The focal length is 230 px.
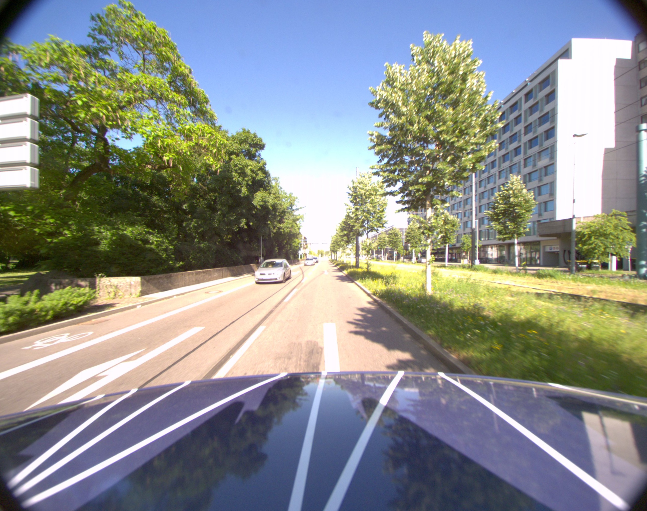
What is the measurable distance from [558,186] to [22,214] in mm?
54578

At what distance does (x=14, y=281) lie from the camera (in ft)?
51.8

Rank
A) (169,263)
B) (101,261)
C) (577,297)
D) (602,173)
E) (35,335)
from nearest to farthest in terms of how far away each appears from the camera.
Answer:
1. (35,335)
2. (577,297)
3. (101,261)
4. (169,263)
5. (602,173)

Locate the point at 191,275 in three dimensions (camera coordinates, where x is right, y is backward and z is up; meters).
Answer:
(-7.32, -12.49, -0.96)

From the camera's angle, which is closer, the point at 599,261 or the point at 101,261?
the point at 101,261

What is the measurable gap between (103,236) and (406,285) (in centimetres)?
1285

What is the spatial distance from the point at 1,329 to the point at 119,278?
5.72m

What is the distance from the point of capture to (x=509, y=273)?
1636 centimetres

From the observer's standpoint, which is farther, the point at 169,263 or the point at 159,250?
the point at 169,263

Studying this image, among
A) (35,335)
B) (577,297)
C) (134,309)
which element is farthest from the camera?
(577,297)

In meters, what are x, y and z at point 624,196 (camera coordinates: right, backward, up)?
(44.92, -34.07, 9.15)

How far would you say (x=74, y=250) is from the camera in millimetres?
9292

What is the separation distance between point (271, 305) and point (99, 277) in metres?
7.31

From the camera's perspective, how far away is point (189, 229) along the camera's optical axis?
19683 millimetres

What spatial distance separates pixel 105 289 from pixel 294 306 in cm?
719

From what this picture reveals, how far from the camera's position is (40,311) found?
18.0 ft

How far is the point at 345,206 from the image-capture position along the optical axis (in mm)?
16004

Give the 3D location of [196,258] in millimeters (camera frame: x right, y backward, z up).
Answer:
(-8835, -15604, -56)

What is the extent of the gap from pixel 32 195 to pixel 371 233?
15.1 metres

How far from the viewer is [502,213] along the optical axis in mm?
17377

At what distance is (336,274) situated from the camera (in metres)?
19.2

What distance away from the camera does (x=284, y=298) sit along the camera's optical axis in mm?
9225

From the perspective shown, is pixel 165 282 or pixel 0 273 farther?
pixel 0 273
